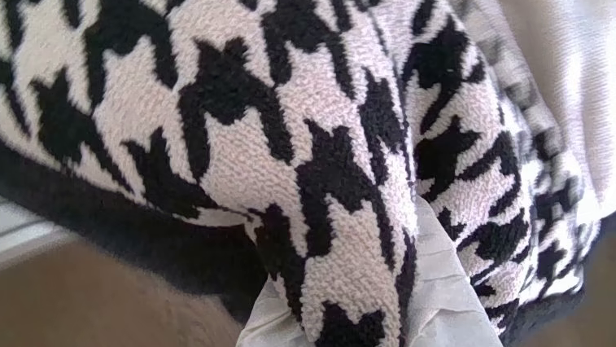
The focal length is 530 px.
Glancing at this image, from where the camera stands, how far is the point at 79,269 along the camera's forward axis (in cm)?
80.1

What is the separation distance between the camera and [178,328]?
0.83m

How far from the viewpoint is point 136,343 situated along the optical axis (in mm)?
784

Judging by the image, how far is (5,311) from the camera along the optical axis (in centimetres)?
72.2

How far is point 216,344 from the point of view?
33.55 inches

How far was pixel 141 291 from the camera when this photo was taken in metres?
0.82
